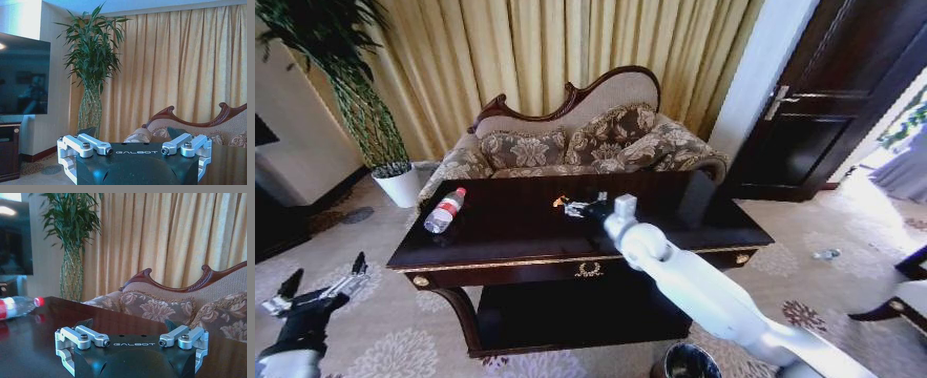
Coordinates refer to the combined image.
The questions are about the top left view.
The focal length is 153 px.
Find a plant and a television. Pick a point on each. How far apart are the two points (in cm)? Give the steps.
Plant: pixel (92, 77), depth ≈ 195.8 cm
Television: pixel (23, 73), depth ≈ 183.2 cm
Offset across the image ≈ 81.8 cm
Depth offset = 195.8 - 183.2 = 12.6 cm
Distance = √(offset across the image² + depth offset²) = √(81.8² + 12.6²) = 82.8 cm
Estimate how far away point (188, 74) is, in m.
2.317
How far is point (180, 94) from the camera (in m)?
2.342
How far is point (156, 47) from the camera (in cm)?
244.6
